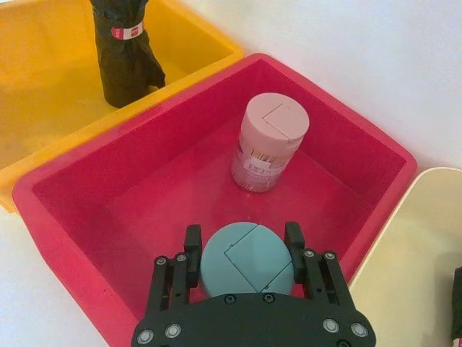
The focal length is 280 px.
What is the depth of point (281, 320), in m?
0.094
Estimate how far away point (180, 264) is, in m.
0.134
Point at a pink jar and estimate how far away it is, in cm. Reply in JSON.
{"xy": [268, 142], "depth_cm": 20.5}
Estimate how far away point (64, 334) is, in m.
0.187
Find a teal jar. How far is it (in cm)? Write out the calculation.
Pixel: (245, 262)
Endpoints: (201, 260), (290, 257)
Size in pixels = √((290 - 201)² + (260 - 257)²) = 89 px
True size ≈ 4.2 cm
Depth = focal length × true size / size in pixels = 280 × 4.2 / 89 = 13.2 cm
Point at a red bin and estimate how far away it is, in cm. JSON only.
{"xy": [109, 188], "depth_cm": 22.1}
